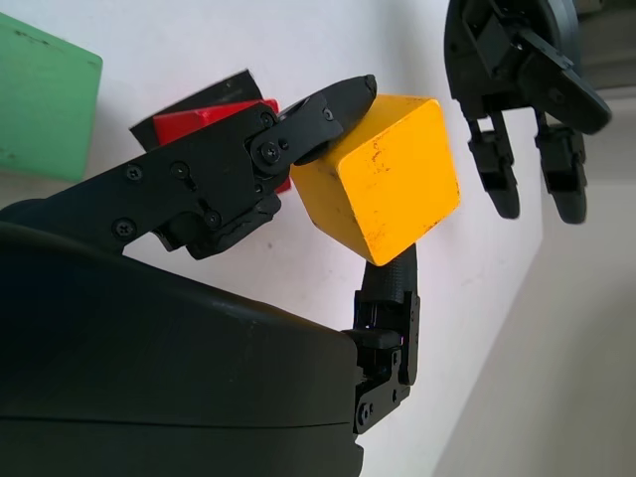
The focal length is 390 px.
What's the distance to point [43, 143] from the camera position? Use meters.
0.127
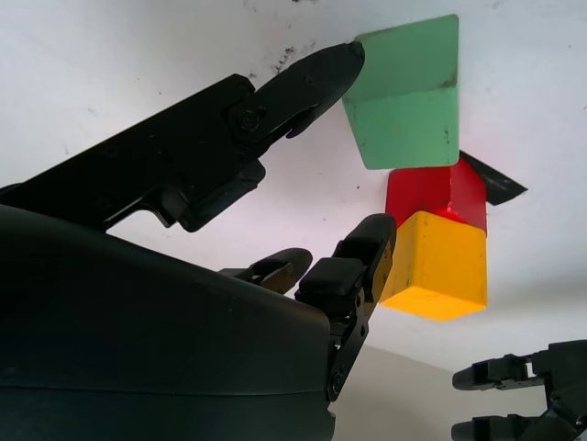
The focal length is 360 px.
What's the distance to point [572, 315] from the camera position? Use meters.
0.410
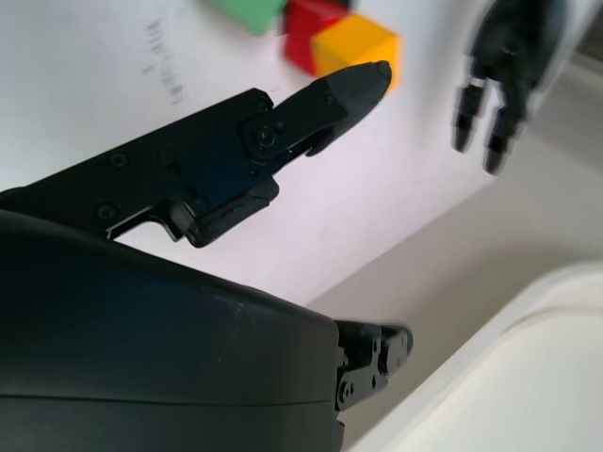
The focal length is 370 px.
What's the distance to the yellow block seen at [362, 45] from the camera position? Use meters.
0.270
